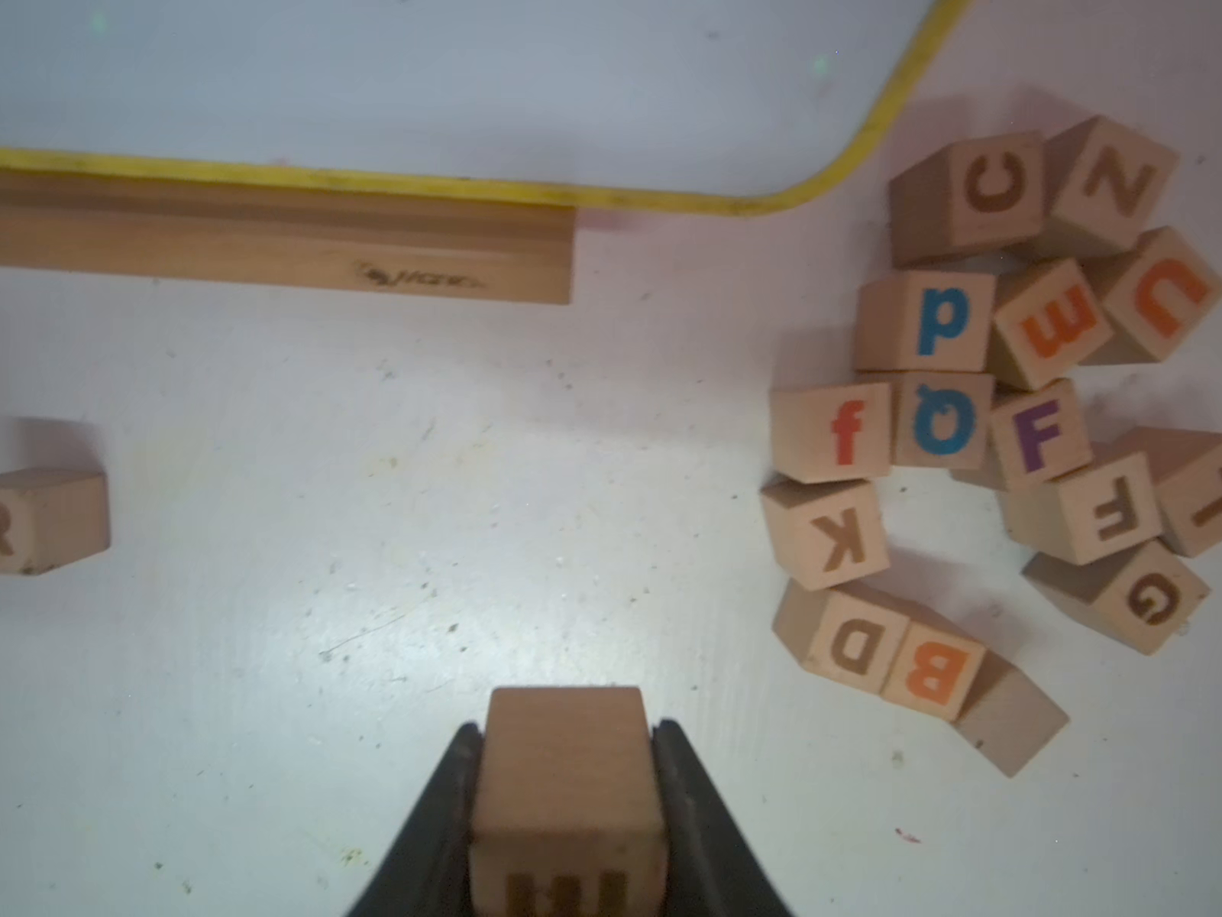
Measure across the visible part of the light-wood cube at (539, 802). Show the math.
Real size ~ 2.7 cm
Edge pixels: (474, 802), (660, 802)
Apparent size = 660 - 474 = 186 px
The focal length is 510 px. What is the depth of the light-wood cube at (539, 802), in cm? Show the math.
Distance from the camera = focal length * real size / apparent size = 510 * 2.7 / 186 = 7.4 cm
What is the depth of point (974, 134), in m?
0.189
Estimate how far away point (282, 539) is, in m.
0.209
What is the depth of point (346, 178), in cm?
14.2
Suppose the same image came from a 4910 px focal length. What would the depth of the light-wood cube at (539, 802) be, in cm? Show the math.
Distance from the camera = focal length * real size / apparent size = 4910 * 2.7 / 186 = 71.3 cm
